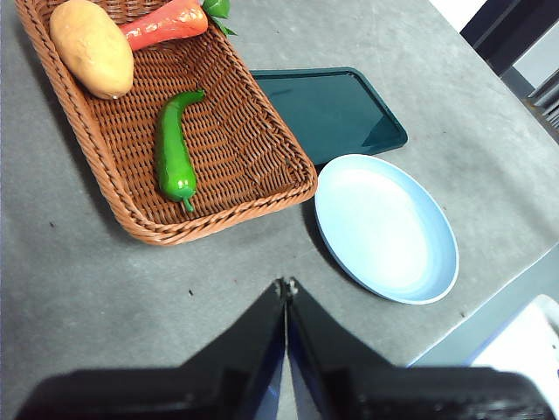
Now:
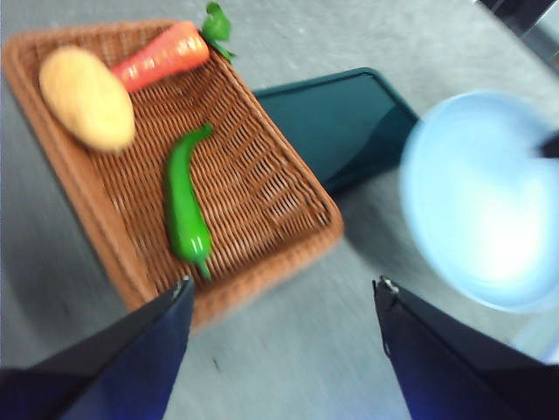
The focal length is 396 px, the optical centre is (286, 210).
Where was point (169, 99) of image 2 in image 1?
[166, 65]
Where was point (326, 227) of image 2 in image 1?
[303, 183]
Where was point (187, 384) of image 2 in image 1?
[162, 308]
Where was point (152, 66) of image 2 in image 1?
[154, 28]
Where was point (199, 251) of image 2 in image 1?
[184, 189]
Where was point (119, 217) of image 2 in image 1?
[111, 155]
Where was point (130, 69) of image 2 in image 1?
[134, 31]
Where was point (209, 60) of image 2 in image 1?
[207, 33]
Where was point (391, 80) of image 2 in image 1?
[372, 82]
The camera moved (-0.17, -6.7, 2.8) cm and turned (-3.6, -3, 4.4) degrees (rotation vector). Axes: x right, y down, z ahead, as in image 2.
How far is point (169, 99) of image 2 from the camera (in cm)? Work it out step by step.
In image 1: (166, 65)
Lens distortion: small
Corrected for the turn = (166, 65) rotated by (3.6, 3, -4.4) degrees = (174, 48)
Parallax in y = 48 - 99 = -51 px
Pixels from centre = 48 - 210 = -162 px
Depth = (focal length × move down - pixels from centre × move ahead) / parallax = (396 × (-6.7) - (-162) × 2.8) / (-51) = (-2653.2 - (-453.6)) / (-51) = -2199.6 / (-51) = 43.1 cm
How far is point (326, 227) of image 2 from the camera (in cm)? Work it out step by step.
In image 1: (303, 183)
Lens distortion: small
Corrected for the turn = (303, 183) rotated by (3.6, 3, -4.4) degrees = (321, 156)
Parallax in y = 156 - 227 = -71 px
Pixels from centre = 156 - 210 = -54 px
Depth = (focal length × move down - pixels from centre × move ahead) / parallax = (396 × (-6.7) - (-54) × 2.8) / (-71) = (-2653.2 - (-151.2)) / (-71) = -2502 / (-71) = 35.2 cm
